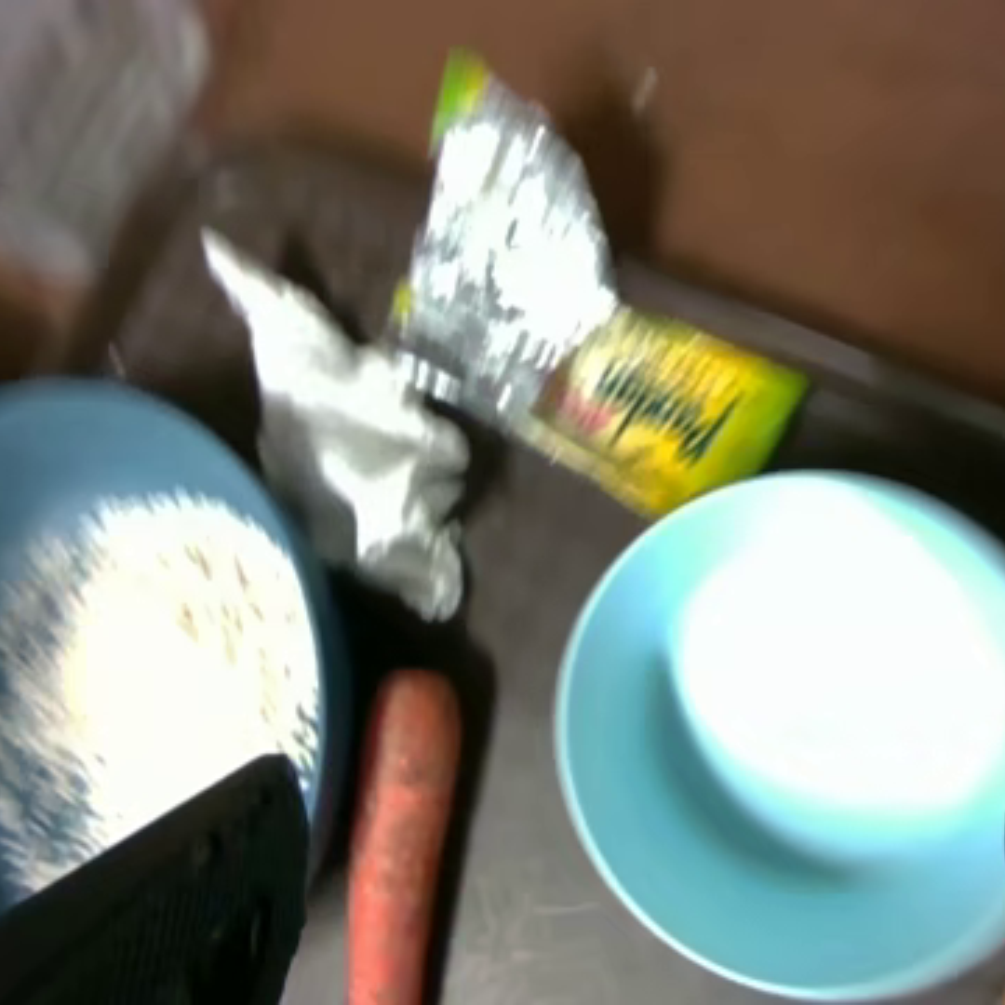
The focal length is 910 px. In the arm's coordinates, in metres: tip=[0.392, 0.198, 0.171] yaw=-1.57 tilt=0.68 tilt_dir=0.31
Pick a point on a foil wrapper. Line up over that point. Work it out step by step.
Foil wrapper: pixel (512, 297)
Where the gripper would land: (773, 751)
Gap right in the picture ≈ -0.075 m
Gap up in the picture ≈ 0.132 m
Picture right, in the arm's axes = (cos(yaw), sin(yaw)) = (cos(-1.57), sin(-1.57)) = (0.001, -1.000)
Picture up, in the arm's axes = (-sin(yaw), cos(yaw)) = (1.000, 0.001)
Move = gap right × picture right + gap up × picture up = -0.075 × (0.001, -1.000) + 0.132 × (1.000, 0.001) = (0.132, 0.075) m
New position = tip + move = (0.392, 0.198) + (0.132, 0.075) = (0.524, 0.273) m
Length of the move = √(0.132² + 0.075²) = 0.152 m
Already lined up (within 0.02 m)? 0.152 ≥ 0.02, so no
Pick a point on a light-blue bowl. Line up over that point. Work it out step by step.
Light-blue bowl: pixel (816, 925)
Where the gripper would land: (773, 751)
Gap right in the picture ≈ 0.010 m
Gap up in the picture ≈ -0.040 m
Picture right, in the arm's axes = (cos(yaw), sin(yaw)) = (cos(-1.57), sin(-1.57)) = (0.001, -1.000)
Picture up, in the arm's axes = (-sin(yaw), cos(yaw)) = (1.000, 0.001)
Move = gap right × picture right + gap up × picture up = 0.010 × (0.001, -1.000) + (-0.040) × (1.000, 0.001) = (-0.040, -0.010) m
New position = tip + move = (0.392, 0.198) + (-0.040, -0.010) = (0.352, 0.188) m
Length of the move = √((-0.040)² + (-0.010)²) = 0.041 m
Already lined up (within 0.02 m)? 0.041 ≥ 0.02, so no
